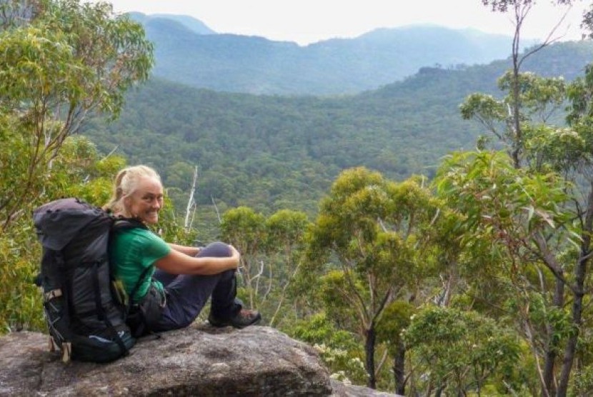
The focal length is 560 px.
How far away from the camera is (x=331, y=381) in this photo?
4.08 m

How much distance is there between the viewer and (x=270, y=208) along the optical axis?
51.7m

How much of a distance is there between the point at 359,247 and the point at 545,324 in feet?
17.9

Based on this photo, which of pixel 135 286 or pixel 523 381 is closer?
pixel 135 286

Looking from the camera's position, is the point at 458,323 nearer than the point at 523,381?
Yes

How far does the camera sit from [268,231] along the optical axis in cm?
1792

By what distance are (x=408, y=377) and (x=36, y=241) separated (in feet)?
30.2

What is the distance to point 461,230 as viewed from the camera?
550 cm

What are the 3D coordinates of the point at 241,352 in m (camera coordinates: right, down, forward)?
(-0.34, 0.95, 3.44)

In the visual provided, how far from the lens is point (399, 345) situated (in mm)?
12781

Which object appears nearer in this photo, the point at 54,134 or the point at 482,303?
the point at 54,134

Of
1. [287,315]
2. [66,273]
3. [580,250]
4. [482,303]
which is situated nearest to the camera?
[66,273]

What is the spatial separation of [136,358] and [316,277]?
12863 millimetres

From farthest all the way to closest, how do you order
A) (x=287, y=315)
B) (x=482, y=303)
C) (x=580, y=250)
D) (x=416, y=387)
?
(x=287, y=315) > (x=416, y=387) > (x=482, y=303) > (x=580, y=250)

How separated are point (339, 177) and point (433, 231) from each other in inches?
94.6

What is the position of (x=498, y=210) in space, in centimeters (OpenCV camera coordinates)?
(155, 9, 428)

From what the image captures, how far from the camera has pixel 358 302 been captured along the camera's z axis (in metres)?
14.2

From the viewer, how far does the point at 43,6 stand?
35.1 ft

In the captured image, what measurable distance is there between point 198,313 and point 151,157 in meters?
70.6

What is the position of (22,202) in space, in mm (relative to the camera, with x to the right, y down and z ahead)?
(-3356, 48, 6836)

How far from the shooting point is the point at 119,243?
10.4 feet

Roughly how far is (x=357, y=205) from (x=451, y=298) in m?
4.30

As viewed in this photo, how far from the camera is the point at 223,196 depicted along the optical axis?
61125mm
